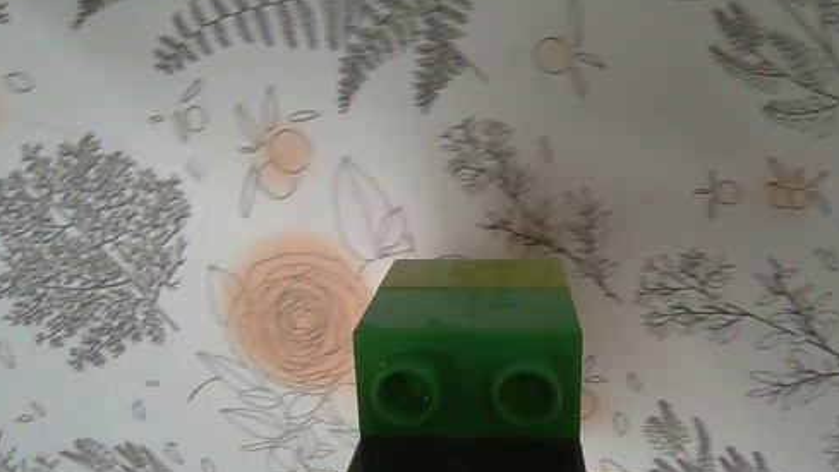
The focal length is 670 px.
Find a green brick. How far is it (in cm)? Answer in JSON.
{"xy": [469, 349], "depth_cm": 9.3}
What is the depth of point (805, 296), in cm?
16.3
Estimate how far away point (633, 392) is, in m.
0.173
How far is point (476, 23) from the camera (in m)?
0.153
